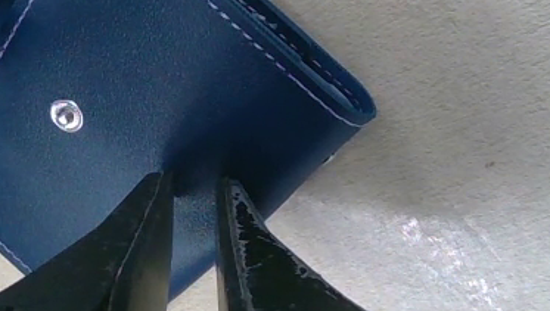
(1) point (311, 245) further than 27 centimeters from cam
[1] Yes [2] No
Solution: 2
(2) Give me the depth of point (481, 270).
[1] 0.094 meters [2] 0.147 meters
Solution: 2
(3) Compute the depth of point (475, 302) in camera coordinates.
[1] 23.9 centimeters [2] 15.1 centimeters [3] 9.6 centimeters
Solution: 2
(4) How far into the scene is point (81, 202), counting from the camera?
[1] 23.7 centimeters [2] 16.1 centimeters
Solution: 2
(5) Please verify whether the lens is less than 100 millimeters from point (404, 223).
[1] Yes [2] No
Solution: 2
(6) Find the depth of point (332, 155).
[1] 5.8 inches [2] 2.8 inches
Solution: 1
